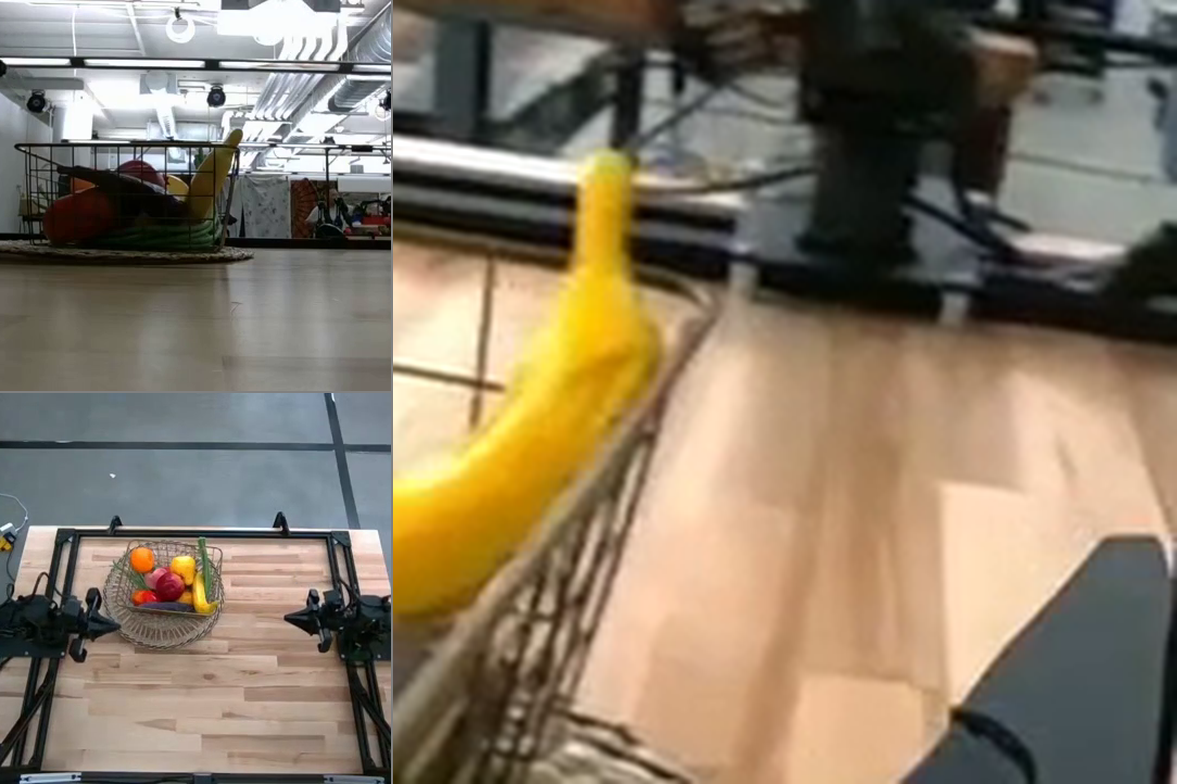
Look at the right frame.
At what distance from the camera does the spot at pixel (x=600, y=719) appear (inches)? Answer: 16.1in
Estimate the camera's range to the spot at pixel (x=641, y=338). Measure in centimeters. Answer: 33.7cm
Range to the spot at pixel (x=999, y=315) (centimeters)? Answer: 75.0cm
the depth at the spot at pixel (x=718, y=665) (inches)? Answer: 17.3in
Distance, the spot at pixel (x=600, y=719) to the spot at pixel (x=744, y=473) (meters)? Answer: 0.162m
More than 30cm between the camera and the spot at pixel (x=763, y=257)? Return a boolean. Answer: true
